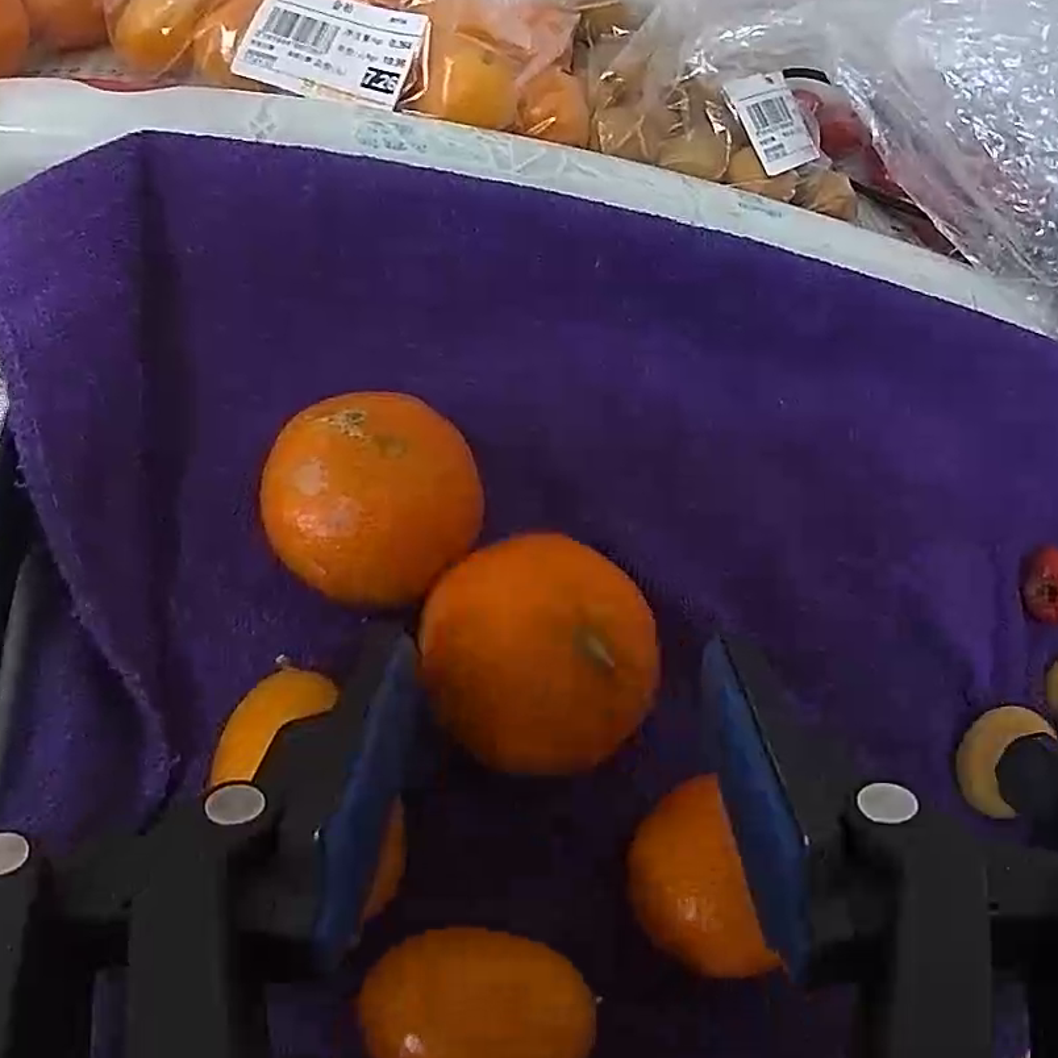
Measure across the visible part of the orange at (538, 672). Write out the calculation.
True span ≈ 4.0 cm
Edge pixels: (538, 534), (538, 774)
Span in pixels = 774 - 534 = 240 px
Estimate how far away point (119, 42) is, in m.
0.214
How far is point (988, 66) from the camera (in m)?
0.268
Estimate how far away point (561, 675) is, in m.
0.119
